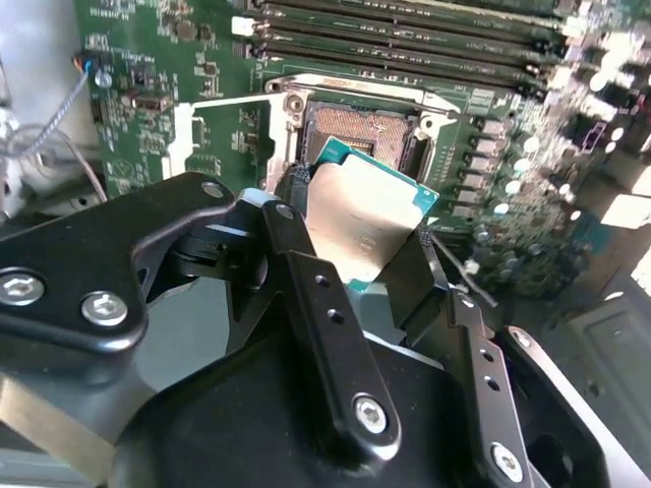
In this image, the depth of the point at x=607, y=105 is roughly 21 centimeters.
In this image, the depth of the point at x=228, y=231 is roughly 10 centimeters.
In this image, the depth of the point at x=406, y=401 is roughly 8 centimeters.
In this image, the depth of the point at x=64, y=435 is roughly 6 centimeters.
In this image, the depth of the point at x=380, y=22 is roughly 19 centimeters.
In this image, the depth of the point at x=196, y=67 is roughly 20 centimeters.
